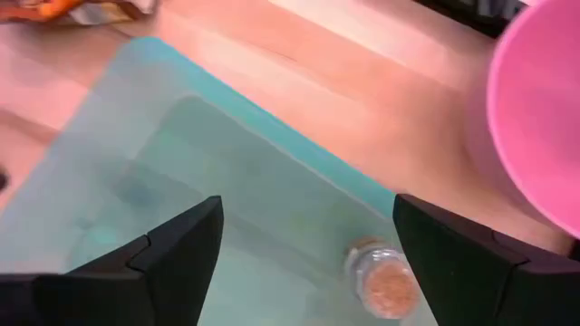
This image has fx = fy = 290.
Q: depth from camera for the surface at (x=349, y=123)
Measure in centimeters. Just the number.
A: 22.6
Q: Which is nearest the camera out of the pink bowl near (x=535, y=119) and the small jar near (x=390, y=281)?
A: small jar
Q: I need to know if the surface at (x=87, y=192) is closer than 12 cm to the camera.
A: No
Q: depth of the surface at (x=63, y=141)
Measure in centimeters. Just the number.
A: 23.1
Q: Estimate the distance that separates the pale green tray near (x=227, y=182) and the pink bowl near (x=535, y=119). Measure in centimeters. Just the number.
A: 22.6
Q: Say whether the surface at (x=384, y=199) is located less than 10 cm from the camera that shot this.
A: No
Q: What's the distance to the pale green tray near (x=227, y=182) from the camera position? Measure in centimeters. Just the number.
A: 22.4
Q: Q: distance between the small jar near (x=390, y=281) and the surface at (x=384, y=199)? Measure in centimeters. Just the number.
A: 7.5
